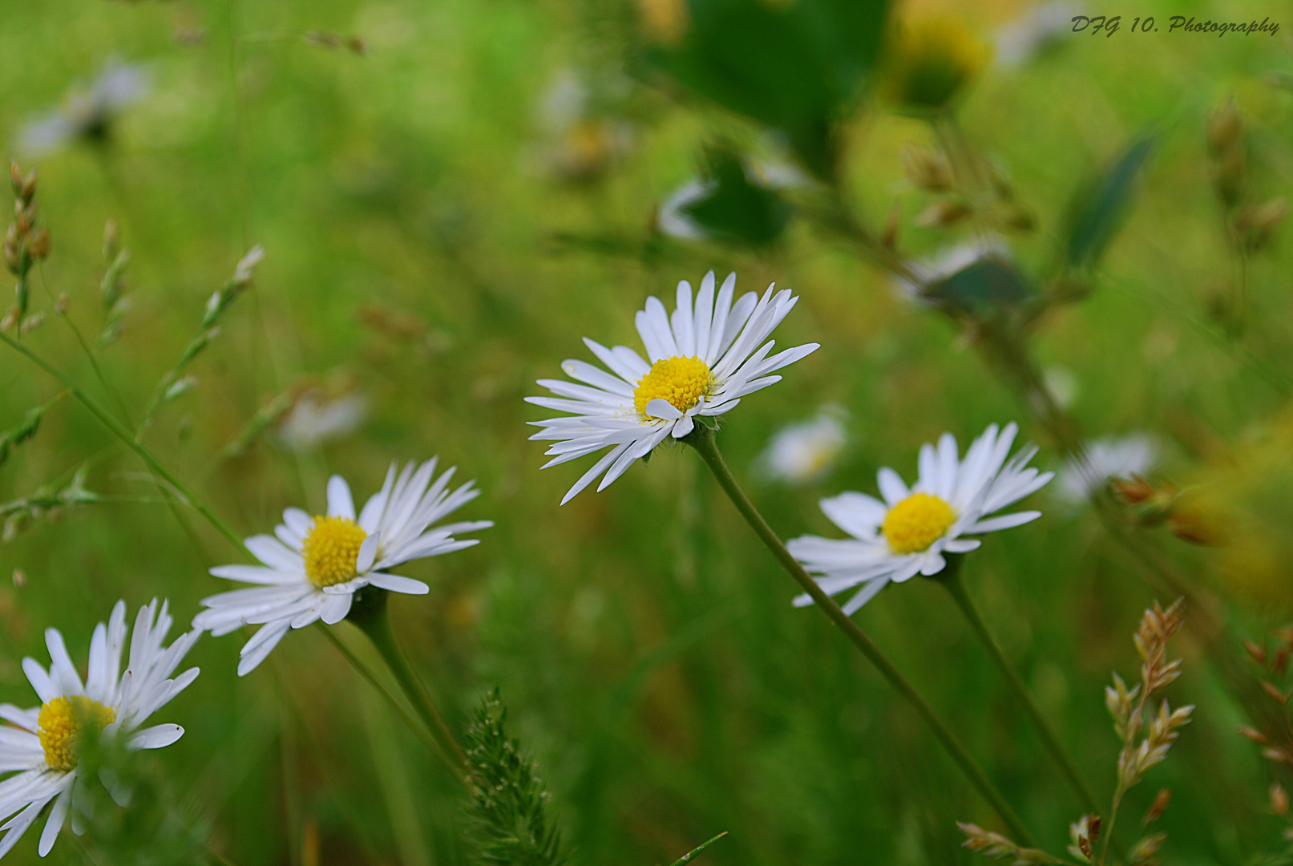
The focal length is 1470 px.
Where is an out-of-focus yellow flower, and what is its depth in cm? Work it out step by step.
Location: (931, 62)
Endpoints: (885, 92), (976, 35)
Apparent size = sqrt((976 - 885)**2 + (92 - 35)**2) = 107 px
True size ~ 1.2 cm
Distance from the camera = focal length * true size / apparent size = 1470 * 1.2 / 107 = 16.5 cm
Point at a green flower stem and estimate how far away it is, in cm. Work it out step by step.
Location: (854, 633)
Endpoints: (687, 436), (1032, 843)
Apparent size = sqrt((1032 - 687)**2 + (843 - 436)**2) = 534 px
True size ~ 4.3 cm
Distance from the camera = focal length * true size / apparent size = 1470 * 4.3 / 534 = 11.8 cm
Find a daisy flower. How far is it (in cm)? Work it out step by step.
Location: (337, 556)
Endpoints: (200, 629), (470, 483)
Apparent size = sqrt((470 - 200)**2 + (629 - 483)**2) = 307 px
True size ~ 2.8 cm
Distance from the camera = focal length * true size / apparent size = 1470 * 2.8 / 307 = 13.4 cm
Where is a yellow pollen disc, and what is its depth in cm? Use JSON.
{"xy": [917, 523], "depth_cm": 13.3}
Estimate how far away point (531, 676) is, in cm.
18.2
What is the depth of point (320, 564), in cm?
13.5
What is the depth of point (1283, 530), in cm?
9.5
